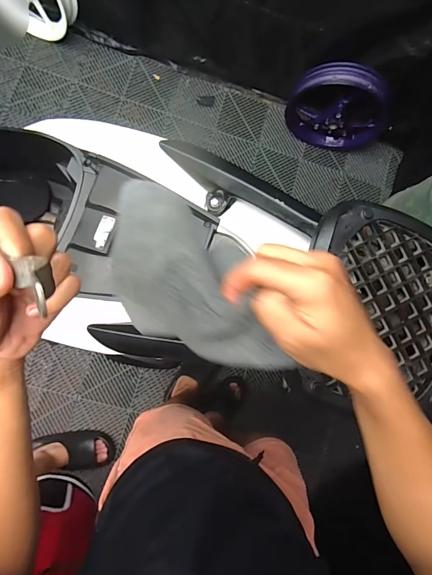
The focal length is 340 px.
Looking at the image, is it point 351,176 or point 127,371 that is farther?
point 351,176

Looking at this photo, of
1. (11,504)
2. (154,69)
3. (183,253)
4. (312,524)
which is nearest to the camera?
(183,253)

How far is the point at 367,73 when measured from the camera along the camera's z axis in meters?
1.175

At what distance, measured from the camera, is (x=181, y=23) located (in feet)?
4.210

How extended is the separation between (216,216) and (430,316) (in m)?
0.368

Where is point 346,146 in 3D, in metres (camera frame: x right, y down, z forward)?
(0.574, -0.624, 1.475)

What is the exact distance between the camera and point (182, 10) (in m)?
1.206

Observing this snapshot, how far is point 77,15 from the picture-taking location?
129.0 centimetres

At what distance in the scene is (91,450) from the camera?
1.239 m

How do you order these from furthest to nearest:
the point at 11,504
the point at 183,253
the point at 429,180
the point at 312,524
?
the point at 429,180 → the point at 312,524 → the point at 11,504 → the point at 183,253

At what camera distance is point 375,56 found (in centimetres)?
113.4

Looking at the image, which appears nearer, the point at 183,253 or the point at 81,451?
the point at 183,253

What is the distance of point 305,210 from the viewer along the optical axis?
50.5 centimetres

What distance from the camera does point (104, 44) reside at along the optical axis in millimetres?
1426

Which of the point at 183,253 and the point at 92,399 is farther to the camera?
the point at 92,399

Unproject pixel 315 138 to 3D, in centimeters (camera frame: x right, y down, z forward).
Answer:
(43.1, -64.9, 145.7)

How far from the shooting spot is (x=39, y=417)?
51.09 inches

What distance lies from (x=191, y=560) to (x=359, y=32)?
1.408m

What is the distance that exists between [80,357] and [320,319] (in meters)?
1.298

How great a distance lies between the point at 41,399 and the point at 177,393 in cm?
52.9

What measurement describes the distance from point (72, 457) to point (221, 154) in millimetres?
1328

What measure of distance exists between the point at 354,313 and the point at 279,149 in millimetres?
1426

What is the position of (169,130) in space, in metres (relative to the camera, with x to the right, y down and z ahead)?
(-0.202, -0.684, 1.462)
